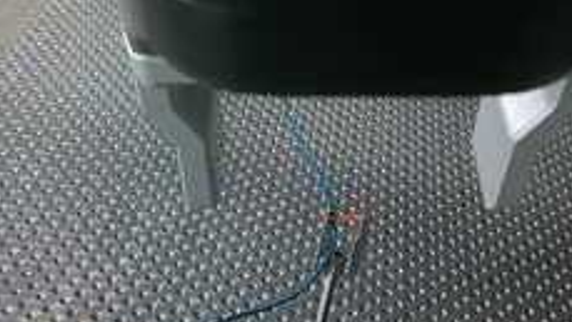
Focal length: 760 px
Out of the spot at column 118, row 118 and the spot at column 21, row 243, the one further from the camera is the spot at column 118, row 118.
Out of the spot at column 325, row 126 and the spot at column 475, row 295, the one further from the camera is the spot at column 325, row 126.
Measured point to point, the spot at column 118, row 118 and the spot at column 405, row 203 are 32.0 cm apart.
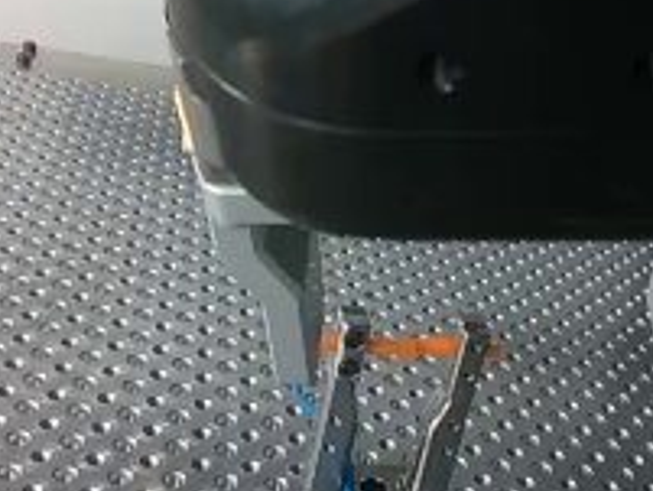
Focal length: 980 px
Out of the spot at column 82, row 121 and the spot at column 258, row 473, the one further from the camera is the spot at column 82, row 121.
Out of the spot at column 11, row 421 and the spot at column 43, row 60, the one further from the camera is the spot at column 43, row 60.
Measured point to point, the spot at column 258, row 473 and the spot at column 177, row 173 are 28.8 cm apart.
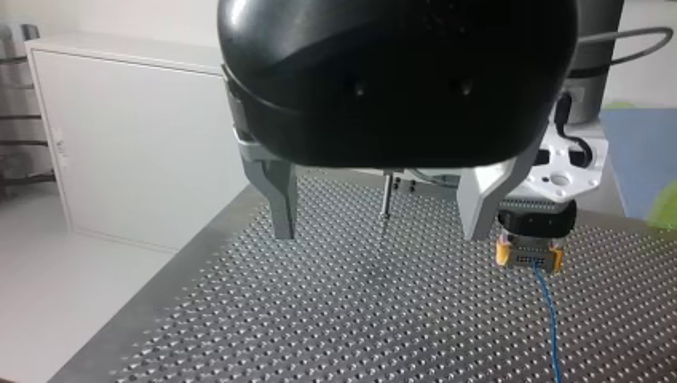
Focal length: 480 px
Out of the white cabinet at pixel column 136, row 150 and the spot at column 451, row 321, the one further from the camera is the white cabinet at pixel column 136, row 150.
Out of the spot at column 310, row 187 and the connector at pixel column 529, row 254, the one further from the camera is the spot at column 310, row 187.
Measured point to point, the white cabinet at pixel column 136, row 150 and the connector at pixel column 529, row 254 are 145.6 cm apart.
